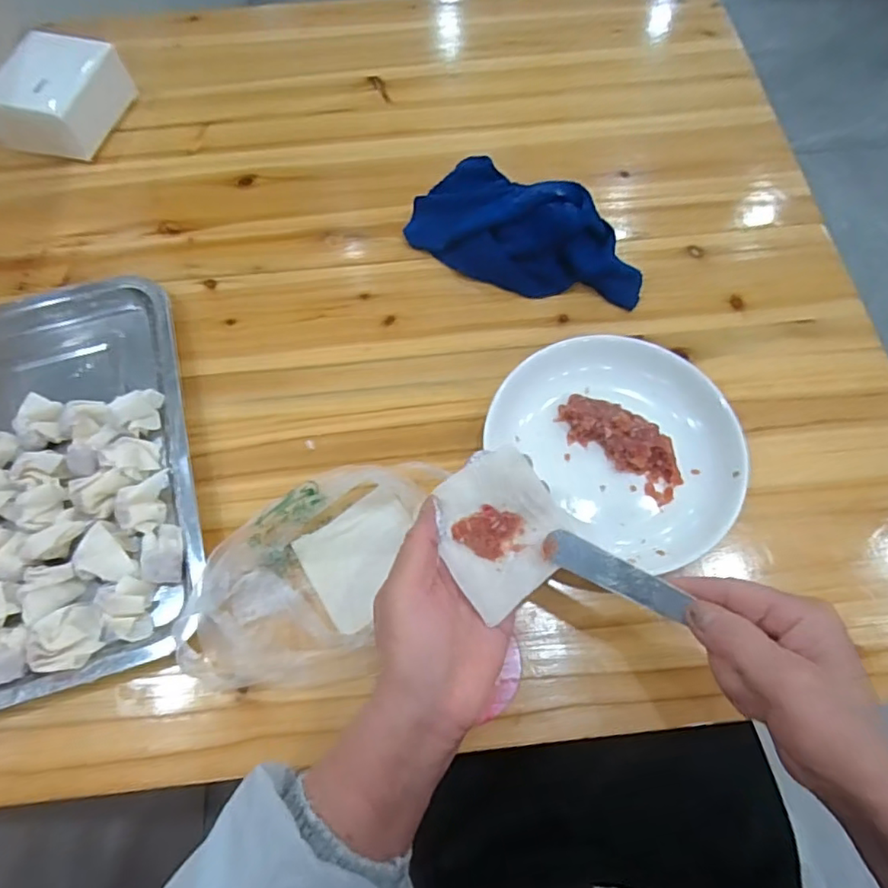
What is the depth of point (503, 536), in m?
0.33
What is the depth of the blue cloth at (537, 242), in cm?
49.6
